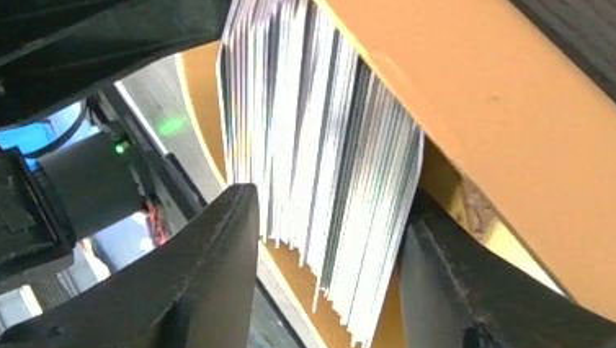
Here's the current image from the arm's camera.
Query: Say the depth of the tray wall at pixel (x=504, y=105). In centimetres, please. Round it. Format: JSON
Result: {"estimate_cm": 10}
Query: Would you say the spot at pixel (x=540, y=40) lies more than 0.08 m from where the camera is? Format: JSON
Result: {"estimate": true}
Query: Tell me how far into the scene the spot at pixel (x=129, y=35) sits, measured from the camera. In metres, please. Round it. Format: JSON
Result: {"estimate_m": 0.19}
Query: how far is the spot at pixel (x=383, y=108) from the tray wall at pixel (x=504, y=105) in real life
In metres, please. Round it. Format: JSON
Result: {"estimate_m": 0.03}
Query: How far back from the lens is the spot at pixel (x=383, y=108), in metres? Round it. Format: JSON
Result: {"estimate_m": 0.13}
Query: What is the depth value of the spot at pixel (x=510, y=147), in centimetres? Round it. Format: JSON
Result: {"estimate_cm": 10}
